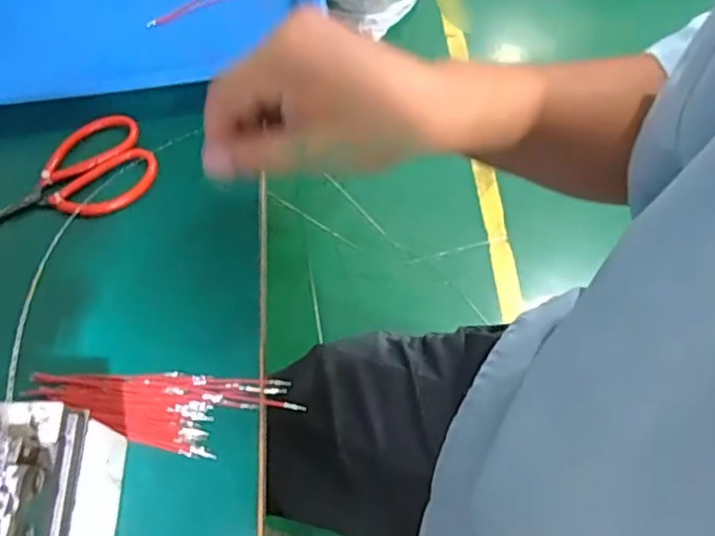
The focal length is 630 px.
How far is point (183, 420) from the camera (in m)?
0.35
